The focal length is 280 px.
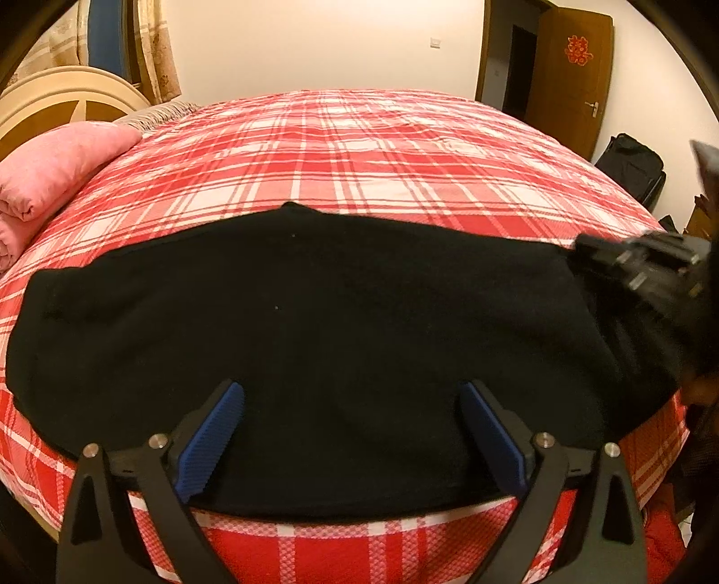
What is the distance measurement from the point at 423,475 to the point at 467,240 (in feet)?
0.422

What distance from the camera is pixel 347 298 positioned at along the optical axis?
0.416ft

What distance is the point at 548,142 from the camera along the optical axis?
0.561 m

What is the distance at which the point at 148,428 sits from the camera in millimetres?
87

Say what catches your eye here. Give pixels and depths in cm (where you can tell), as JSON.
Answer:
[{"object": "wooden door", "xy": [570, 80]}, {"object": "bed", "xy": [360, 148], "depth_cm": 31.9}, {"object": "black pants", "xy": [313, 323], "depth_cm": 11.9}, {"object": "cream headboard", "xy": [68, 103]}, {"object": "pink pillow", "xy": [58, 166]}, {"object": "black bag", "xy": [634, 171]}]

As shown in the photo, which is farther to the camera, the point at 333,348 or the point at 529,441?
the point at 333,348

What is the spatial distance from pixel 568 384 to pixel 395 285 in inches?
4.09

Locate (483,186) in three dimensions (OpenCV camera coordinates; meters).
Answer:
(0.140, -0.128, 0.248)

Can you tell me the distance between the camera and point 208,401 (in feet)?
0.275

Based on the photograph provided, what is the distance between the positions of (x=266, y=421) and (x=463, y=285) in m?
0.110

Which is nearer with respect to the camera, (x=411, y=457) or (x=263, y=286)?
(x=411, y=457)

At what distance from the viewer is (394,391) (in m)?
0.102

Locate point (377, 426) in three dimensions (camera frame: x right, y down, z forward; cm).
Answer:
(1.0, 4.4, 9.4)

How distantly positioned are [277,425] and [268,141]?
1.291ft

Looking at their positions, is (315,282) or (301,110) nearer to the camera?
(315,282)

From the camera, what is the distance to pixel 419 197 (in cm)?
22.5

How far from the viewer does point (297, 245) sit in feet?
0.458

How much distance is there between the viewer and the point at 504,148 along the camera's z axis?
0.372 meters
